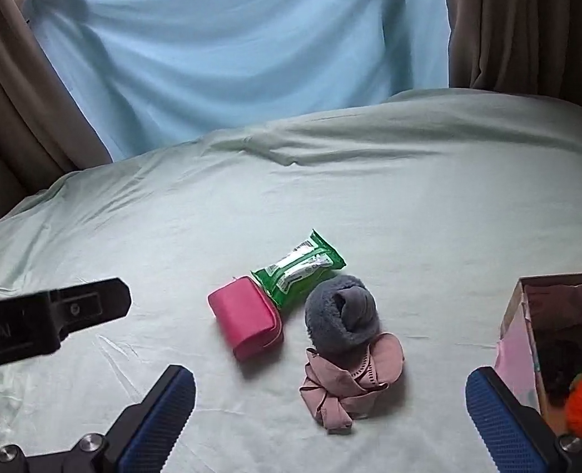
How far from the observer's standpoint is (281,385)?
0.364 m

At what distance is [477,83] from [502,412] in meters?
0.804

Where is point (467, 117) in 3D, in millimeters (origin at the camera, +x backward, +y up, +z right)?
(-573, 242, 334)

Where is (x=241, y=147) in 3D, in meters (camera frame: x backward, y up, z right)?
(-0.731, 0.196, -0.110)

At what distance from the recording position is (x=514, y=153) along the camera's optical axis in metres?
0.517

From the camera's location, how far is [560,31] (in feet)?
1.705

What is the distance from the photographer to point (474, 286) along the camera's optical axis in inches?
14.80

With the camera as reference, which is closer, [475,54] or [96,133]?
[475,54]

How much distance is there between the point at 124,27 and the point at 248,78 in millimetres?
458

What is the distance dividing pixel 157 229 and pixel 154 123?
0.627 metres

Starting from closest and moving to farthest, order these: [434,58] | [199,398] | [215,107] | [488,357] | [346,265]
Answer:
1. [488,357]
2. [199,398]
3. [346,265]
4. [434,58]
5. [215,107]

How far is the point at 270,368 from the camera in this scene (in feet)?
1.257

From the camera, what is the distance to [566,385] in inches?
9.31

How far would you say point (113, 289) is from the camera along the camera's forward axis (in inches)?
5.54

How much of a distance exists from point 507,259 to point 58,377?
0.730m

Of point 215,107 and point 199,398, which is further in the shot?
point 215,107

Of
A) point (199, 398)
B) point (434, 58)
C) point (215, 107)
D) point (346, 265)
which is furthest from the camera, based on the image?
point (215, 107)

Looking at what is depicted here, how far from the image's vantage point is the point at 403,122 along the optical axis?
1.998 ft

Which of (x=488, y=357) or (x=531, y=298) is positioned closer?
(x=531, y=298)

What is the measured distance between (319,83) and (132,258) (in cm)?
71.0

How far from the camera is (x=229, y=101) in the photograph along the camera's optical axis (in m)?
1.015

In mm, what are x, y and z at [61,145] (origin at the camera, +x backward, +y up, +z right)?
(-955, 336, -796)

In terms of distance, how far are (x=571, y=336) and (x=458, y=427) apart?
17.4 cm
